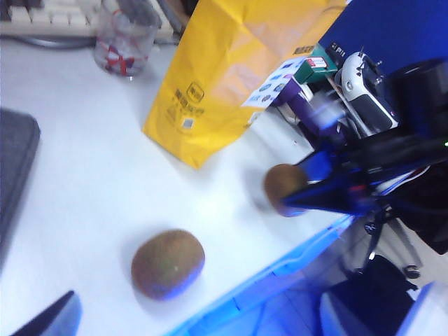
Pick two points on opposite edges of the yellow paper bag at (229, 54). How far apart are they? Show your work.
Real size ~ 12.9 cm
Edge pixels: (188, 23), (278, 92)
Size in the image = sqrt((278 - 188)**2 + (92 - 23)**2) = 113 px
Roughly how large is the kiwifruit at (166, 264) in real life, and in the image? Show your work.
Real size ~ 6.8 cm
Edge pixels: (141, 290), (194, 236)
Size in the image = sqrt((194 - 141)**2 + (290 - 236)**2) = 76 px
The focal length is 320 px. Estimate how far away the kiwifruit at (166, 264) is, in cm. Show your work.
Distance = focal length * real size / size in the image = 320 * 6.8 / 76 = 28.6 cm
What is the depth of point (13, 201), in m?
0.29
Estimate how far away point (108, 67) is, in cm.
46.4
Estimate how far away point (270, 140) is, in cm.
55.0
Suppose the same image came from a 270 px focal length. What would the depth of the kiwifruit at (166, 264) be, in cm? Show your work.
Distance = focal length * real size / size in the image = 270 * 6.8 / 76 = 24.2 cm
